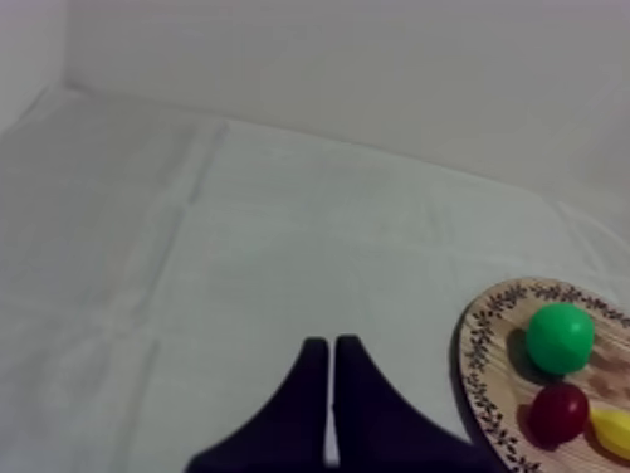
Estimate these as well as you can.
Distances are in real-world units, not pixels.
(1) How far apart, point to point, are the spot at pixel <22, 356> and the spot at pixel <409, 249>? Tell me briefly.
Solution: Close to 385 mm.
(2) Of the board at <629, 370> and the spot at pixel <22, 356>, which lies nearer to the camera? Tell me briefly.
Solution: That's the spot at pixel <22, 356>.
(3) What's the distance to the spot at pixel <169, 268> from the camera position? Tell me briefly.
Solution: About 400 mm from the camera.
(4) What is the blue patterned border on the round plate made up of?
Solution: The border pattern is dark, not blue.
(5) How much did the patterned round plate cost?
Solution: I can't tell its price from a photo.
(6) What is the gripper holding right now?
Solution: Nothing, it's empty.
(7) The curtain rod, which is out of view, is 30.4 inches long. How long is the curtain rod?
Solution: 30.4 inches
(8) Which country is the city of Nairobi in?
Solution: Nairobi is in Kenya.
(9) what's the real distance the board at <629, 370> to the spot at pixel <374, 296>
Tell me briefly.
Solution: They're about 302 mm apart.
